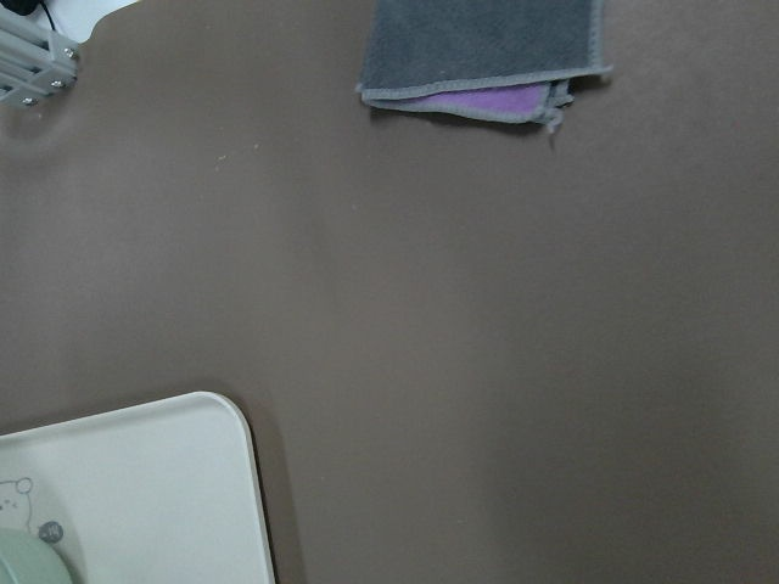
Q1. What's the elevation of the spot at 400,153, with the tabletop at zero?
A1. It's 0.000 m up.

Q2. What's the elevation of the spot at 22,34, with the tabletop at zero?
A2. Its height is 0.045 m.

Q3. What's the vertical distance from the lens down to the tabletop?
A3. The camera is at 0.303 m.

